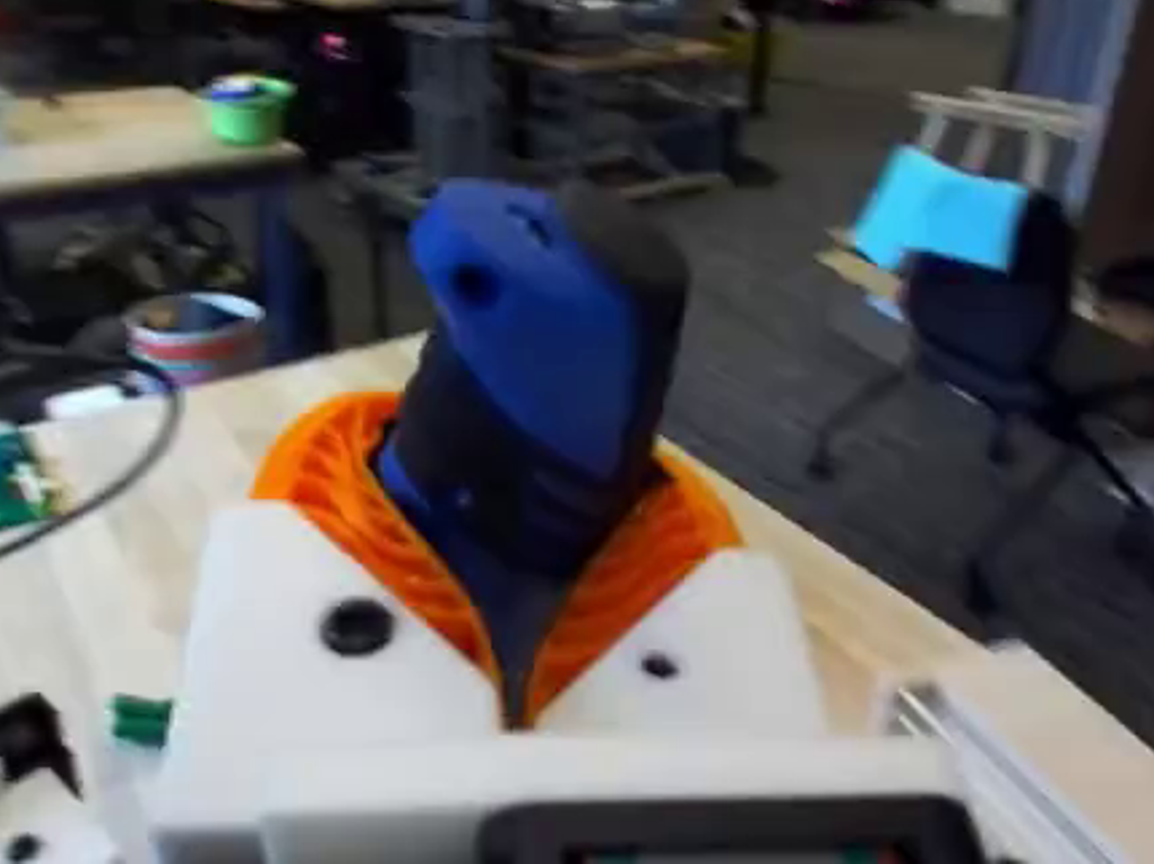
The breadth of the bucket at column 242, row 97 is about 0.6 feet.
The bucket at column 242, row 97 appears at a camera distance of 7.9 feet.
